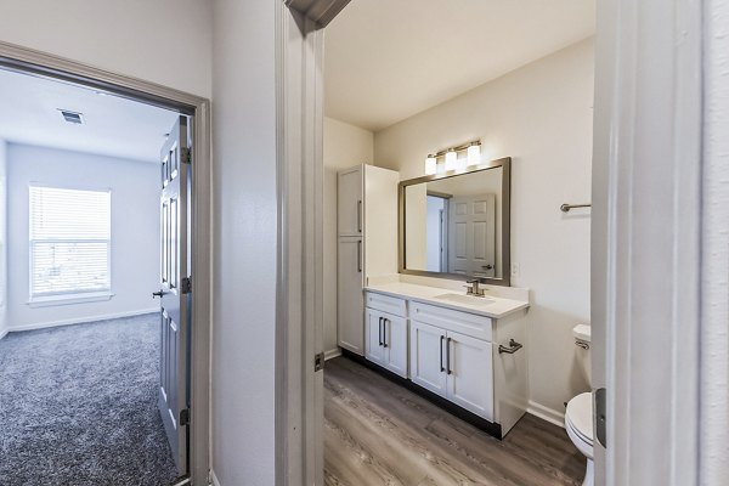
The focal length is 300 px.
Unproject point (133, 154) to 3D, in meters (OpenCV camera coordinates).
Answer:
(-3.47, -1.32, 4.50)

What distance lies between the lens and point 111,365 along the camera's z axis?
309 cm

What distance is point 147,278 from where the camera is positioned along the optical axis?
16.4 feet

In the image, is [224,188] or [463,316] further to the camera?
[463,316]

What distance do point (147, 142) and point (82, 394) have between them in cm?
299

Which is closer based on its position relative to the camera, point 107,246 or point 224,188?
point 224,188

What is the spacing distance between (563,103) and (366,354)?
2.64 meters

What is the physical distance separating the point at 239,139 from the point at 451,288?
2244mm

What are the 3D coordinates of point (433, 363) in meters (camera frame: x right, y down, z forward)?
(0.54, 0.94, 2.34)

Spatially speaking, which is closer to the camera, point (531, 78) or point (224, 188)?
point (224, 188)

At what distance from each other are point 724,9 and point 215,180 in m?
1.67

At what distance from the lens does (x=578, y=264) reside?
6.59ft

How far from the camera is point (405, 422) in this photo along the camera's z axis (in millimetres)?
2123

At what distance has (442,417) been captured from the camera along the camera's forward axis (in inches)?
85.7

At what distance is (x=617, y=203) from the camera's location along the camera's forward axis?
1.10ft

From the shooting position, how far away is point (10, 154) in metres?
3.94

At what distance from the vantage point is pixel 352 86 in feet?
8.46

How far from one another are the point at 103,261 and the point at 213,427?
454 cm

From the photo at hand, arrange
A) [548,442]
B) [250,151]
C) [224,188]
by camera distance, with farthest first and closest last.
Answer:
1. [548,442]
2. [224,188]
3. [250,151]

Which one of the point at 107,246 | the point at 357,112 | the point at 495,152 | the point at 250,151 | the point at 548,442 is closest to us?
the point at 250,151

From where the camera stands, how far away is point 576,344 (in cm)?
198

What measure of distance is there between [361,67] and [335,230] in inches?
65.4

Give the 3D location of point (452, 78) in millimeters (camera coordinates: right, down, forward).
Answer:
(709, -1325, 2412)
